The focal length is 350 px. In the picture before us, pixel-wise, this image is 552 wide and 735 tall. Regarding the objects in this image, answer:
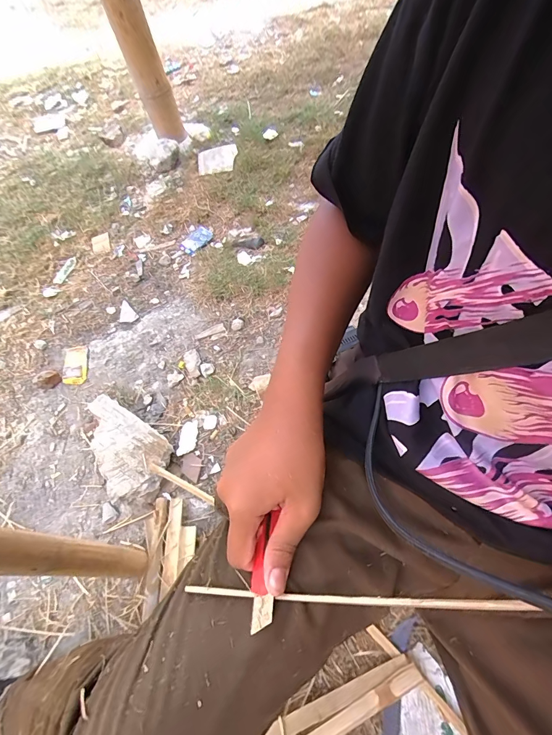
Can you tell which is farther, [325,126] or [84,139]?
[84,139]

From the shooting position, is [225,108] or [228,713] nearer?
[228,713]

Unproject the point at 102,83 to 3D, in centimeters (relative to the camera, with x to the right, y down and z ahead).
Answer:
(-80.6, -132.4, 161.1)

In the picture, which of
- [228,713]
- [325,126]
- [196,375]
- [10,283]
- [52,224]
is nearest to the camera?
[228,713]

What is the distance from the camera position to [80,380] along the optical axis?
0.876 meters

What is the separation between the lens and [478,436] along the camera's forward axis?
240 millimetres

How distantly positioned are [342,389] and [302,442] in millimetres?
100

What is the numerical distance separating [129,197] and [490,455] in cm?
134.8

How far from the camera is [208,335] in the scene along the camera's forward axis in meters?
0.899

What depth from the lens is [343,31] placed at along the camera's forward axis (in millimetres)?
1570

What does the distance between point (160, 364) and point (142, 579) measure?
1.525ft

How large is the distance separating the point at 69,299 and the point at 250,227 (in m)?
0.588

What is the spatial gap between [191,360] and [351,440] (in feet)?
2.031

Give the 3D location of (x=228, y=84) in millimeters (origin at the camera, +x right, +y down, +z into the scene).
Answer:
(-207, -1228, 1497)

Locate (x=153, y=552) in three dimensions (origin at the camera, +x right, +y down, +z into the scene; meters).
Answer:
(-0.223, 0.337, 0.631)

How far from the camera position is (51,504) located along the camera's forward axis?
73.2 cm

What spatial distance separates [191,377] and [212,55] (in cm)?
172.9

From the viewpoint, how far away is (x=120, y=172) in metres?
1.303

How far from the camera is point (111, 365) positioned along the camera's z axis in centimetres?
87.3

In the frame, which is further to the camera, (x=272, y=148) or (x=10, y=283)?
(x=272, y=148)

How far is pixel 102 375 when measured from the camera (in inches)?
34.13

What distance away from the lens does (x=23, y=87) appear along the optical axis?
5.094 ft

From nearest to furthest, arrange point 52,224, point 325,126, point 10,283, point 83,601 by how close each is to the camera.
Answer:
point 83,601
point 10,283
point 52,224
point 325,126
